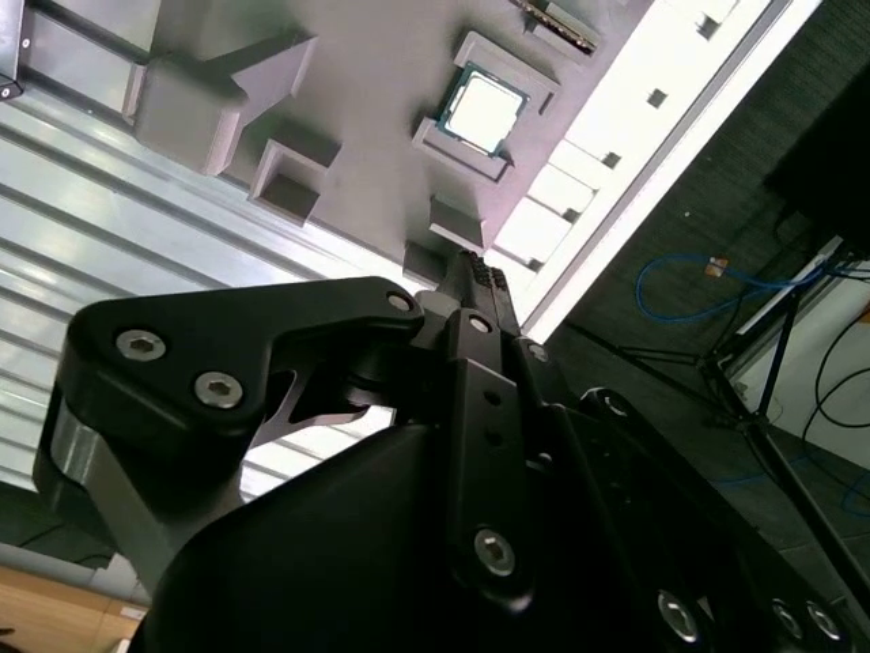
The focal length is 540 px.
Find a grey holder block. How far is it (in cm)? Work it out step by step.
Pixel: (464, 230)
Endpoints: (430, 212), (483, 240)
Apparent size = √((483 − 430)² + (240 − 212)²) = 60 px
Actual size ≈ 3.4 cm
Depth = focal length × actual size ÷ apparent size = 540 × 3.4 ÷ 60 = 30.6 cm
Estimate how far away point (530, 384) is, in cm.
11.6
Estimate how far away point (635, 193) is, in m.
0.327
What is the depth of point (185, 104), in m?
0.164
